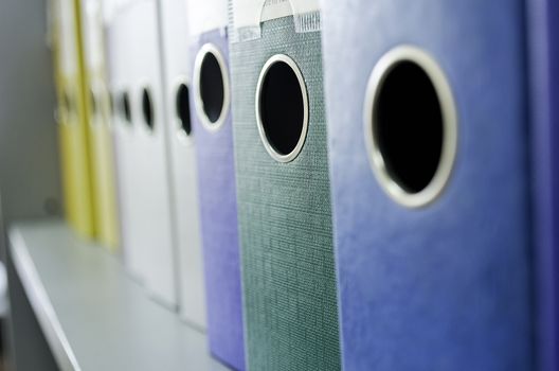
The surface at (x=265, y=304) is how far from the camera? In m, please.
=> It's about 0.308 meters away.
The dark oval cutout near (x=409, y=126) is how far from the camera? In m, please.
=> It's about 0.260 meters away.
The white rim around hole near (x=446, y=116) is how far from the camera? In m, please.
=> It's about 0.220 meters away.
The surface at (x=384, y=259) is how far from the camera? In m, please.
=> It's about 0.241 meters away.
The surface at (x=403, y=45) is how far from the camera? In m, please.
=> It's about 0.228 meters away.
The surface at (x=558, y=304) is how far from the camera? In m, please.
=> It's about 0.206 meters away.
